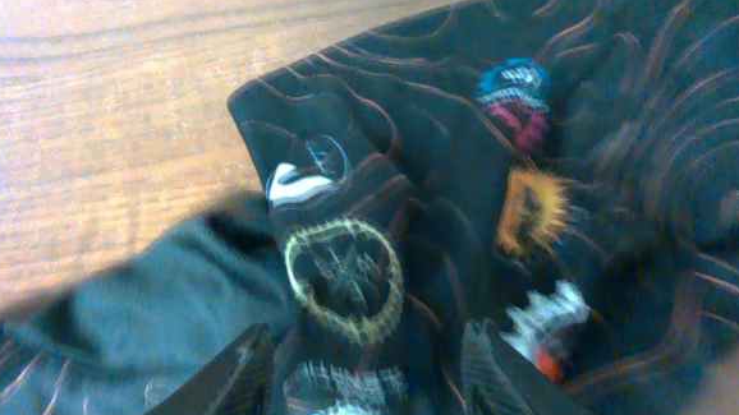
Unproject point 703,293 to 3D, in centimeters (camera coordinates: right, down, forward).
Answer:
(13.5, 3.5, 16.8)

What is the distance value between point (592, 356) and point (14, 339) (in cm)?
24.3

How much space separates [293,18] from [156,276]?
145mm

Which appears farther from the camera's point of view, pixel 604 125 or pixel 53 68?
pixel 53 68

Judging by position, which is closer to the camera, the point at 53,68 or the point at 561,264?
the point at 561,264

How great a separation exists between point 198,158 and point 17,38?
0.444ft

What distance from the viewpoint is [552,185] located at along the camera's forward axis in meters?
0.179

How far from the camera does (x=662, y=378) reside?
0.160 metres

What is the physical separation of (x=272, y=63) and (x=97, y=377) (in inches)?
6.41

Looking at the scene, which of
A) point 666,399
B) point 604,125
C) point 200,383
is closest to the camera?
point 200,383

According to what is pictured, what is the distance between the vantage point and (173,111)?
0.682ft

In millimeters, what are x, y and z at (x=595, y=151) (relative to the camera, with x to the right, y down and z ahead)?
(102, -25, 187)

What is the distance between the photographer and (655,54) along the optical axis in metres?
0.198

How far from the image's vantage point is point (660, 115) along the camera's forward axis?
0.624 feet

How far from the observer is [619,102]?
0.633 feet

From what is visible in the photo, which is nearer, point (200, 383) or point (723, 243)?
point (200, 383)

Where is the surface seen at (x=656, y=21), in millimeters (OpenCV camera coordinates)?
(141, -92, 203)

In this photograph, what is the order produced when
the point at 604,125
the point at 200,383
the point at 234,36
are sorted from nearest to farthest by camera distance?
the point at 200,383 → the point at 604,125 → the point at 234,36

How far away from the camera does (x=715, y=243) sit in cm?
17.4

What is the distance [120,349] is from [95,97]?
131mm

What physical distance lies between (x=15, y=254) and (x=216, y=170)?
0.103 m

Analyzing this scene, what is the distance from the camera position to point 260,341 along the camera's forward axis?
84 millimetres

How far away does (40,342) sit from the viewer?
0.572ft
